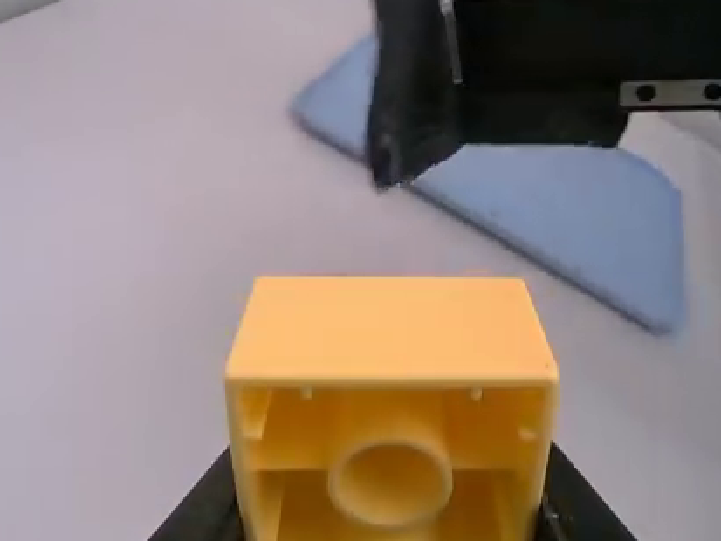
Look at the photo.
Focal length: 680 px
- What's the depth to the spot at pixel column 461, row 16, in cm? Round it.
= 21
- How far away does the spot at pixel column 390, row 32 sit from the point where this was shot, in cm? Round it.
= 17
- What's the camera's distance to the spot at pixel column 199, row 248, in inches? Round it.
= 17
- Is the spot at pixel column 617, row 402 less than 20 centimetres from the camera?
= no
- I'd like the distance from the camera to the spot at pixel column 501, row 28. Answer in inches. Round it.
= 8
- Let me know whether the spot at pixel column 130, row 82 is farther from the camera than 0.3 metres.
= yes
